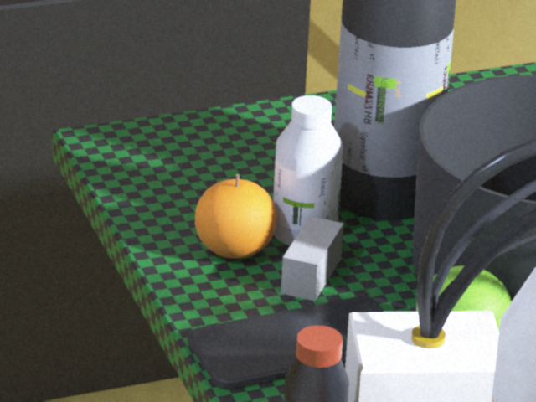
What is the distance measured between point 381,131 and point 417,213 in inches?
3.28

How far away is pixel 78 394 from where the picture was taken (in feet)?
10.79

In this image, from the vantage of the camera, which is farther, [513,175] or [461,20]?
[461,20]

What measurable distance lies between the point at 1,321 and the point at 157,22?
1.468 ft

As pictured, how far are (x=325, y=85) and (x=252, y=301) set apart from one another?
2200mm

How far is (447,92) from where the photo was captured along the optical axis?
1931 mm

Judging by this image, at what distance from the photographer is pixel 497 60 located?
4158 millimetres

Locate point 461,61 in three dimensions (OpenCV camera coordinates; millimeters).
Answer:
(323, -232, 4151)

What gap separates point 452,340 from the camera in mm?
1709

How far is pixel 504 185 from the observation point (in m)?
2.00

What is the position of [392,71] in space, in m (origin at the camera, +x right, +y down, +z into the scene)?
(0.096, -0.099, 1.916)

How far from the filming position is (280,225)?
1945 millimetres

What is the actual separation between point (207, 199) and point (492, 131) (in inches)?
9.49

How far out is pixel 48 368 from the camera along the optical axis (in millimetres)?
3247

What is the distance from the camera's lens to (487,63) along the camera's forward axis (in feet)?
13.61

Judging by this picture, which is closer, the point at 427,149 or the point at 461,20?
the point at 427,149

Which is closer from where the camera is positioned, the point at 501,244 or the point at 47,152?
the point at 501,244

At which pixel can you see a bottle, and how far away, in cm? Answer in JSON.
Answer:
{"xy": [306, 168], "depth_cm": 190.8}
